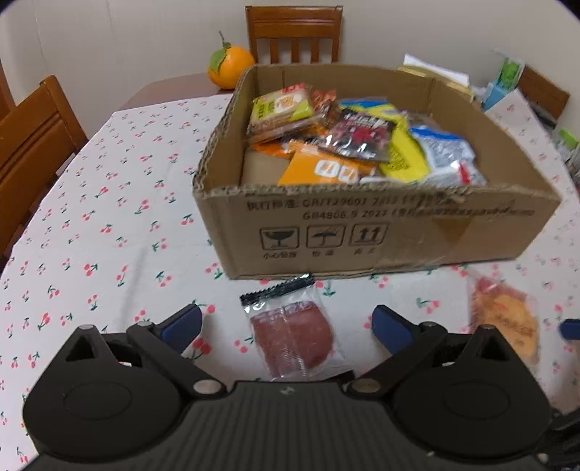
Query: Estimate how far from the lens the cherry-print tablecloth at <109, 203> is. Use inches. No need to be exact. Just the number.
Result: 9
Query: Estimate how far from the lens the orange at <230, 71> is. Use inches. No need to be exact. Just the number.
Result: 14
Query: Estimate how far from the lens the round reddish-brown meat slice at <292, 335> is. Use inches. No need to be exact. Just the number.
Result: 6
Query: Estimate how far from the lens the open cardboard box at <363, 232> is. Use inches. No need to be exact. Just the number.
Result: 6
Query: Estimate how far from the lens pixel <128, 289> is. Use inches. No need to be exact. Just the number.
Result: 7
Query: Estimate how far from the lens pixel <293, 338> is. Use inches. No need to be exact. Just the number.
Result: 6
